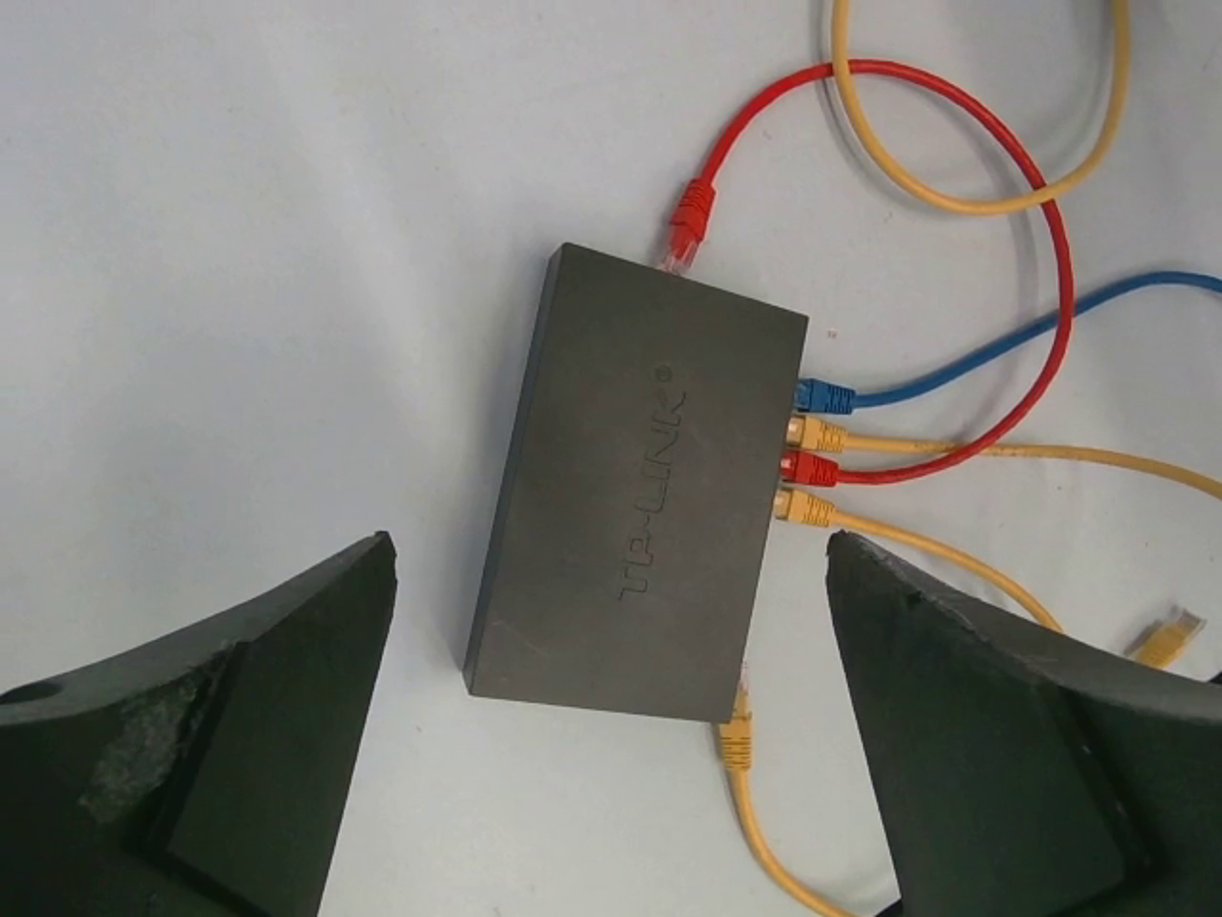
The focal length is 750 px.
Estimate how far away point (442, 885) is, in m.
0.268
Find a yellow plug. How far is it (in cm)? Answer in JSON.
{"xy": [739, 723], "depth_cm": 29.2}
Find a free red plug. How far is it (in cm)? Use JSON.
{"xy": [686, 211], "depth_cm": 28.2}
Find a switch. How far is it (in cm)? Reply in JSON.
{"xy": [638, 507], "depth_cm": 26.3}
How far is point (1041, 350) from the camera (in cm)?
34.8
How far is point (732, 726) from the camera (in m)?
0.292
